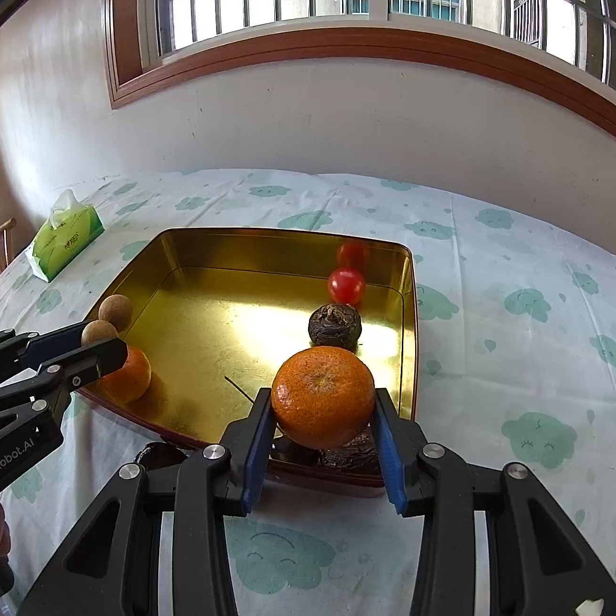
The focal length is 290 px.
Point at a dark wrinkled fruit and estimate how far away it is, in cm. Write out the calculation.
Pixel: (333, 323)
Edges: (309, 321), (361, 328)
Apparent size = √((361 − 309)² + (328 − 321)²) = 52 px
Actual size ≈ 3.7 cm
Distance from the camera = focal length × actual size / apparent size = 290 × 3.7 / 52 = 20.6 cm
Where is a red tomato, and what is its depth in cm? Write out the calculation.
Pixel: (346, 285)
Edges: (328, 282), (364, 288)
Apparent size = √((364 − 328)² + (288 − 282)²) = 36 px
Actual size ≈ 2.9 cm
Distance from the camera = focal length × actual size / apparent size = 290 × 2.9 / 36 = 23.4 cm
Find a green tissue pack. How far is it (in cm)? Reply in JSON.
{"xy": [80, 225], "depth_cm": 31.9}
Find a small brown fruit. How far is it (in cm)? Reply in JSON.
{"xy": [114, 309], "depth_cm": 14.1}
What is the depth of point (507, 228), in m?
0.34
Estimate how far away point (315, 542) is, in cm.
12.6
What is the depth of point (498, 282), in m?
0.27
